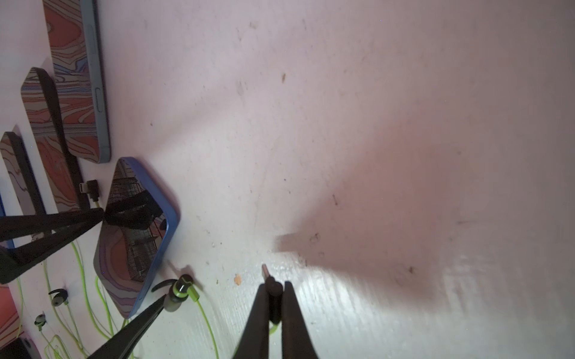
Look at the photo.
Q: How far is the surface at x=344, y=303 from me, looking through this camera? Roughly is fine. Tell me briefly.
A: 0.10 m from the camera.
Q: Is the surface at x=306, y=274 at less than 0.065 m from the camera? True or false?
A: false
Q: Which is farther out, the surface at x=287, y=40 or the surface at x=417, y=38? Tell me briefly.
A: The surface at x=287, y=40.
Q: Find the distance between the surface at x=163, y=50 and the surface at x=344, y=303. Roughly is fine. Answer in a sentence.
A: That's roughly 0.18 m.
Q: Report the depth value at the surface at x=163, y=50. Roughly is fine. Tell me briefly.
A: Looks like 0.13 m.
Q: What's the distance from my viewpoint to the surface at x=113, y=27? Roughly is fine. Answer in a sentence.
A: The depth is 0.15 m.
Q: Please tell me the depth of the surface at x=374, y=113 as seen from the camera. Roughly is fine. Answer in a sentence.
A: I'd estimate 0.08 m.
